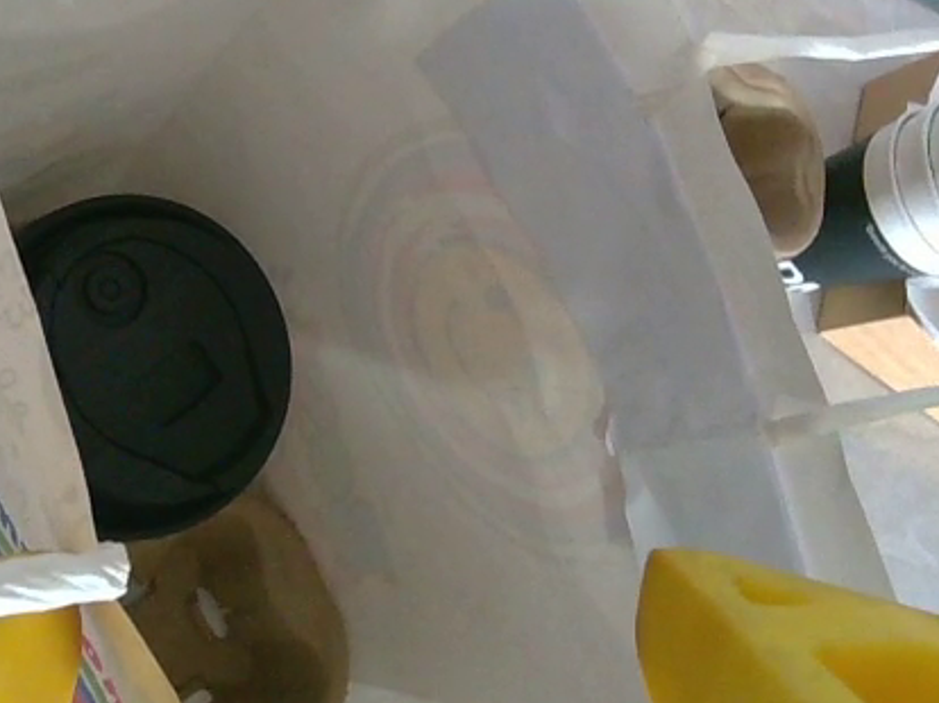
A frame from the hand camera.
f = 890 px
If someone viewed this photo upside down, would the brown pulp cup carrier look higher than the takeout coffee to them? yes
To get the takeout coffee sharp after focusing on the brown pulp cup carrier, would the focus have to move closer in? yes
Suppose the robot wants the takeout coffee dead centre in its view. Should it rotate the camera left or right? left
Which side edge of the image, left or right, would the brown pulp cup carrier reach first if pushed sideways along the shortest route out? left
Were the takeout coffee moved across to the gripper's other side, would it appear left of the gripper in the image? no
